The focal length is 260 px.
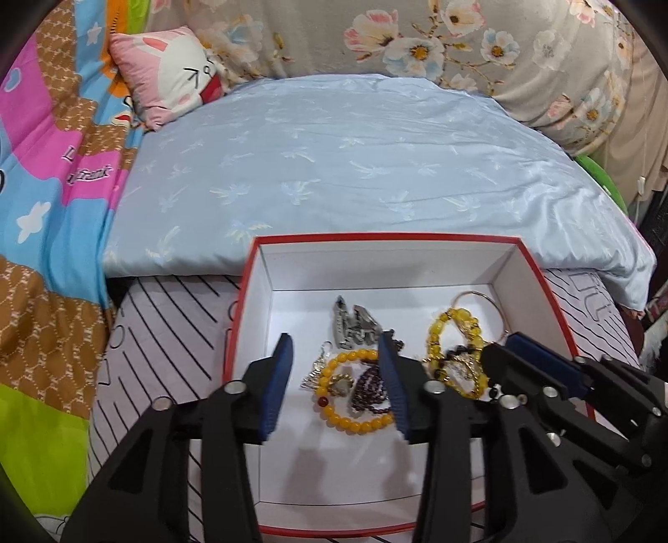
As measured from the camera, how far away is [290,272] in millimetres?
208

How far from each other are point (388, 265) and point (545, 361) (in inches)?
5.51

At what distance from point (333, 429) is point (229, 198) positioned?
0.24 meters

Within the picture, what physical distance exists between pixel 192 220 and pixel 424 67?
0.93 meters

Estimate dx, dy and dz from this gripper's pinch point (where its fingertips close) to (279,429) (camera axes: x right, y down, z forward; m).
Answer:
(-0.037, 0.075, 0.020)

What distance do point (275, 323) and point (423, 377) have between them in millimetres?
147

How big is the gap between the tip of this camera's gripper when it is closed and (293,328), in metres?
0.08

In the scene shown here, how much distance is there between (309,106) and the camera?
1.608ft

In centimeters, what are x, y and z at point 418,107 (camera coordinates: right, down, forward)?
(22.6, -43.4, 55.6)

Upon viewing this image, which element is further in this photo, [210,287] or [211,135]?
[211,135]

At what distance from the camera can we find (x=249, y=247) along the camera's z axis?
0.693ft

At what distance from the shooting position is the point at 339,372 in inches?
6.84

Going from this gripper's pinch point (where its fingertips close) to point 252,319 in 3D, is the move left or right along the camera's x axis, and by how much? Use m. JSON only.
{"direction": "left", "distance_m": 0.054}

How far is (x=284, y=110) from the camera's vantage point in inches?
18.61

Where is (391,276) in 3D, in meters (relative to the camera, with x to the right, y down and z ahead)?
(0.049, 0.004, 0.216)

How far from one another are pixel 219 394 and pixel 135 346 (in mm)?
185

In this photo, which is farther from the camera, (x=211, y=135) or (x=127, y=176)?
(x=211, y=135)

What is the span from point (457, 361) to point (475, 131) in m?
0.56

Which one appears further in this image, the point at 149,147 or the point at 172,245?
the point at 149,147

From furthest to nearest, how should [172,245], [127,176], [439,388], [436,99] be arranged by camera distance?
[436,99] → [127,176] → [172,245] → [439,388]

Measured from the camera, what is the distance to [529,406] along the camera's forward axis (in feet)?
0.23

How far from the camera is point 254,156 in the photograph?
315 millimetres

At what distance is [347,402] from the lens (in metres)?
0.16

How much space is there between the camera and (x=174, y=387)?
6.30 inches

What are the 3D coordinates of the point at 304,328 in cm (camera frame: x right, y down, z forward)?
(-2.4, 4.6, 20.3)

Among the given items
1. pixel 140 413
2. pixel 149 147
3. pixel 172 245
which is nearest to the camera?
pixel 140 413

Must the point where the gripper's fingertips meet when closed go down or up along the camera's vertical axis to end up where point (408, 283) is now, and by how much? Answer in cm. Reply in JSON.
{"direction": "up", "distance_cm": 2.4}
